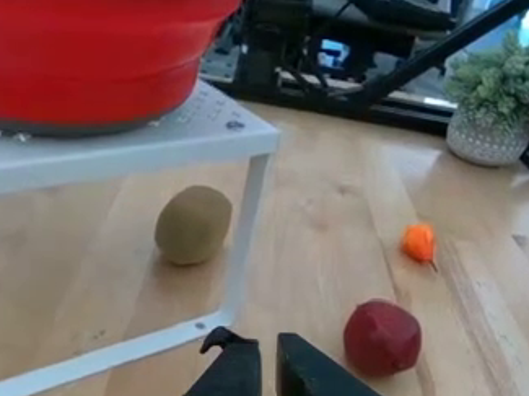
If you use the olive-brown oval toy fruit at column 191, row 228 as a reference, is the dark red ball-shaped toy fruit at column 383, row 328 on the left or the right in the photo? right
Hey, can you tell me if the dark red ball-shaped toy fruit at column 383, row 328 is narrower than 83 mm? Yes or no? yes
Ignoring horizontal offset, is the olive-brown oval toy fruit at column 191, row 228 down or up from the dark red ball-shaped toy fruit at column 383, row 328 in the frame? up
Quick check: is the olive-brown oval toy fruit at column 191, row 228 narrow enough for fingers that open to 80 mm? Yes or no? yes
